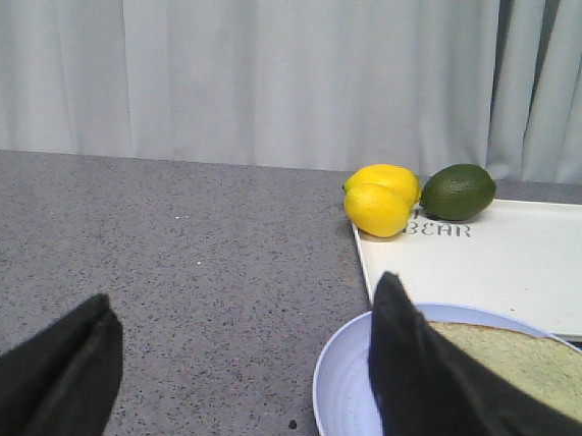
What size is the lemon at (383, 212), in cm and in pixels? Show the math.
Real size ≈ 7.4 cm
Edge pixels: (345, 194), (406, 224)
Size in the image = √((406 - 345)² + (224 - 194)²) = 68 px
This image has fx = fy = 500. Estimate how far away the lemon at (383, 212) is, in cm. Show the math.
Depth = focal length · real size / size in the image = 500 · 7.4 / 68 = 54.4 cm
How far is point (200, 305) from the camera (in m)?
0.457
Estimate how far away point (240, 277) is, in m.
0.499
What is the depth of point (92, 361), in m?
0.092
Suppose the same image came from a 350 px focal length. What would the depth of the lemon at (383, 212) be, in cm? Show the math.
Depth = focal length · real size / size in the image = 350 · 7.4 / 68 = 38.1 cm
